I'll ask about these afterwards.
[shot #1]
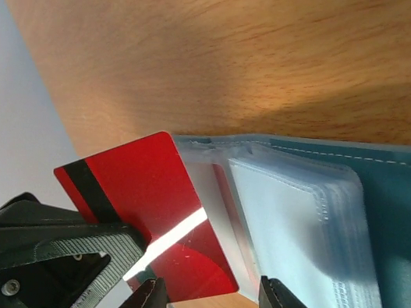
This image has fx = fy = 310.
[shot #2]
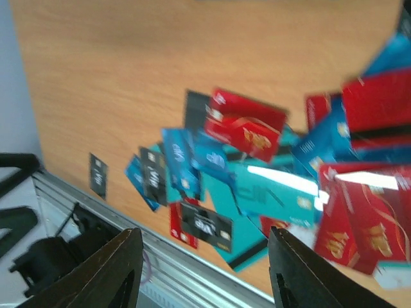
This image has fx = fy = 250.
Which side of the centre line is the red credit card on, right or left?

Right

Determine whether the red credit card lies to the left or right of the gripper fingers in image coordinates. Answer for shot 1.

Left

